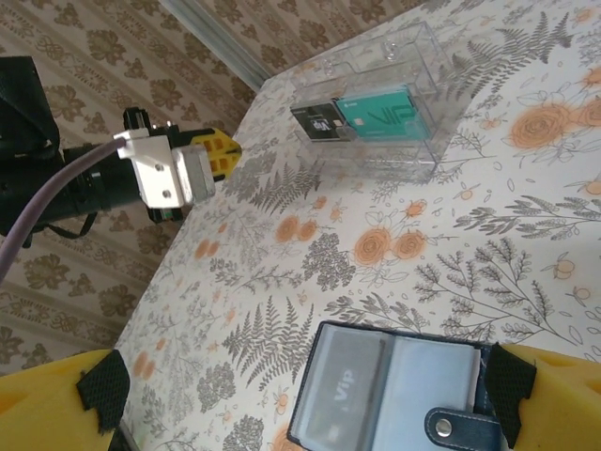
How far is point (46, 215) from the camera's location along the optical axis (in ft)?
0.94

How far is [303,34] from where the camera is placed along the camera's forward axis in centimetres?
73.7

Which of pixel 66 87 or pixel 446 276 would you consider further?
pixel 66 87

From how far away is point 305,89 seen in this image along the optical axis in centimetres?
46.4

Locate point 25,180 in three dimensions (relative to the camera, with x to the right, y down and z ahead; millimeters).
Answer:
(-207, -33, 270)

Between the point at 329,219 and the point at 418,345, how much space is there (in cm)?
19.4

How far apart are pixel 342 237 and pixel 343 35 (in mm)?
484

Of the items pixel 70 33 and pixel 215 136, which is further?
pixel 70 33

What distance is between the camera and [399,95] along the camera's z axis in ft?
1.06

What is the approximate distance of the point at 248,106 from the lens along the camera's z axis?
0.91 metres

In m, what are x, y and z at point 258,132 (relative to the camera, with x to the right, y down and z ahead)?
(-0.087, -0.180, 0.716)

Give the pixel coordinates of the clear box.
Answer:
[413,56]

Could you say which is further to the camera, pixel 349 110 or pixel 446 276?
pixel 349 110

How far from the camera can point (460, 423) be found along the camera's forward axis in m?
0.21

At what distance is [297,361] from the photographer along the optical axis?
0.35 metres

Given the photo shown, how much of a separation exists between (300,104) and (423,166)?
17.4cm

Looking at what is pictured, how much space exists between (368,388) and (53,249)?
0.64 m

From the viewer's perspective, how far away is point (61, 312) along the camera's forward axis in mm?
674
